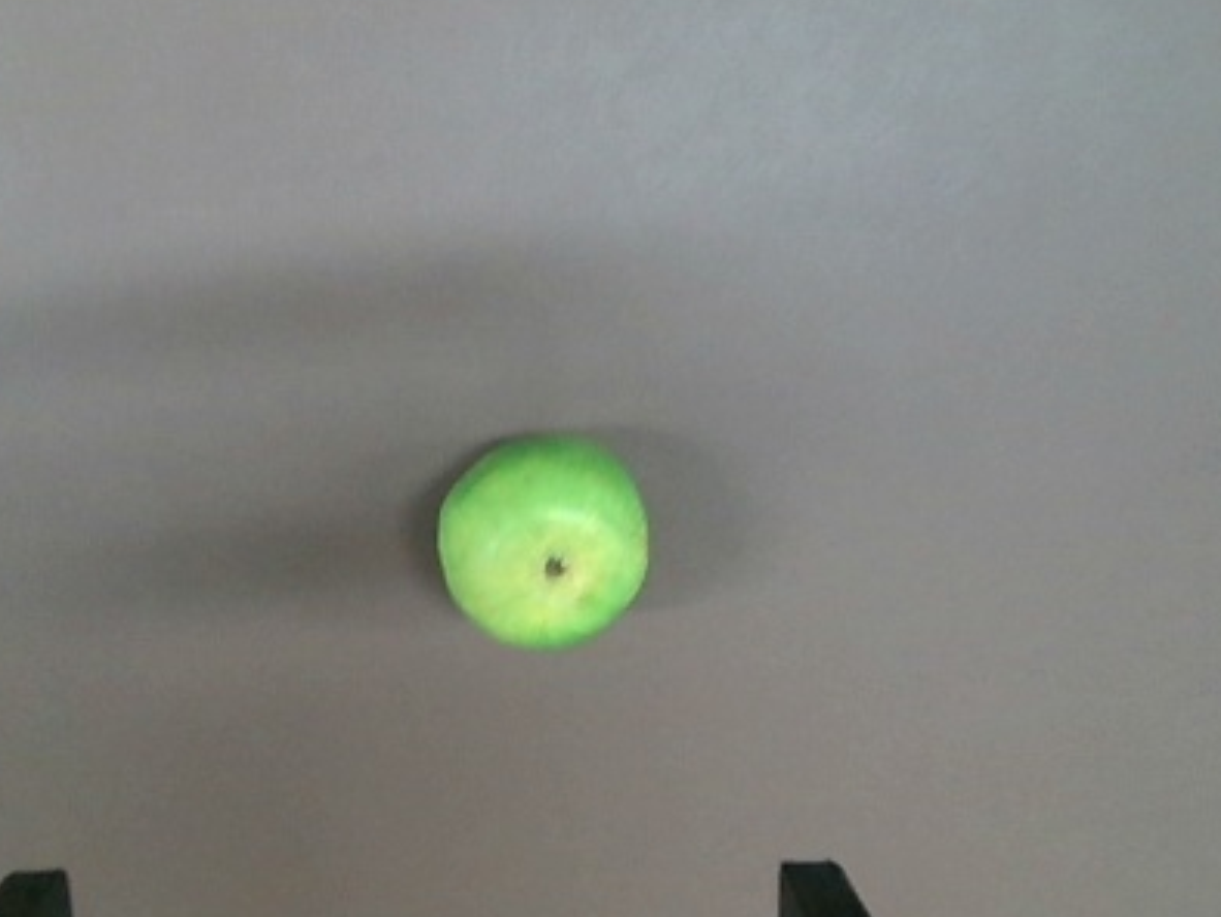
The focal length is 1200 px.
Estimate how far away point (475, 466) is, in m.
0.45
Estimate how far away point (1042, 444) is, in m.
0.47
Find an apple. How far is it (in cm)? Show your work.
Location: (543, 531)
Edges: (542, 435), (542, 649)
Span in pixels = 649 - 435 = 214 px
True span ≈ 7.7 cm
Distance from the camera = focal length × true span / span in pixels = 1200 × 7.7 / 214 = 43.2 cm
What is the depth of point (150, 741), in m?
0.52
